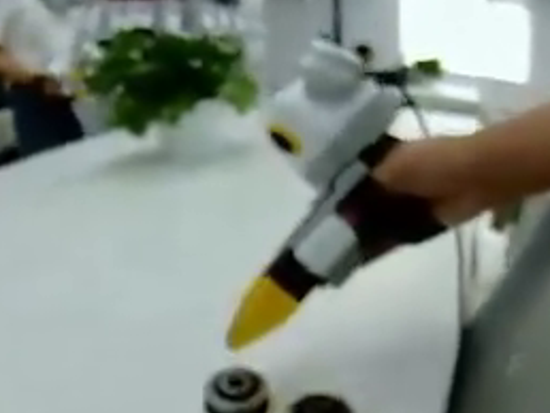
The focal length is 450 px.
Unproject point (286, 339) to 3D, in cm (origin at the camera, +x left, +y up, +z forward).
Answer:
(-1.0, -10.5, 35.0)

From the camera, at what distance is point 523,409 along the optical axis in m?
0.233

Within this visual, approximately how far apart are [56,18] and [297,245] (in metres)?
1.677

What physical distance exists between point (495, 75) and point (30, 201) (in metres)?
4.864

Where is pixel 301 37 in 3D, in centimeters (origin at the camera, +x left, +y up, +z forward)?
(-34.0, 196.1, 497.0)

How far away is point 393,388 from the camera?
0.959 ft

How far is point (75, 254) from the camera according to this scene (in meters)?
0.520

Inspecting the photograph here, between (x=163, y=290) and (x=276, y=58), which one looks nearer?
(x=163, y=290)

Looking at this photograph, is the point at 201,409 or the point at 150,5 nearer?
the point at 201,409

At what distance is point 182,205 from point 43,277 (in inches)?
10.13

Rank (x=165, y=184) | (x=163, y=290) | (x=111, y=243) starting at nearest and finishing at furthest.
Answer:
(x=163, y=290) → (x=111, y=243) → (x=165, y=184)

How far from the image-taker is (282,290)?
0.255m

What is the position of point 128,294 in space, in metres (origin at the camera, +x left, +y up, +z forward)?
(0.142, -0.084, 0.421)

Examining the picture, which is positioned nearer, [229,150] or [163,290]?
[163,290]

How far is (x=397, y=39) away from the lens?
4.834 meters

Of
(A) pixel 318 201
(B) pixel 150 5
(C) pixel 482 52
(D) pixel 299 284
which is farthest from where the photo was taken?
(C) pixel 482 52

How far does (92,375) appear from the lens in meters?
0.303

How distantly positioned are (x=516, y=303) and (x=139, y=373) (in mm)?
300

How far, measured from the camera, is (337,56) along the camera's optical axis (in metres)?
0.270

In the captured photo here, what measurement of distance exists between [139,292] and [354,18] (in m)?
5.247

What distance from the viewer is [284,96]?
0.285 m

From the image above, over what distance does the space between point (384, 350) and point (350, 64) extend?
211mm

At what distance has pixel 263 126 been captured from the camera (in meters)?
1.419
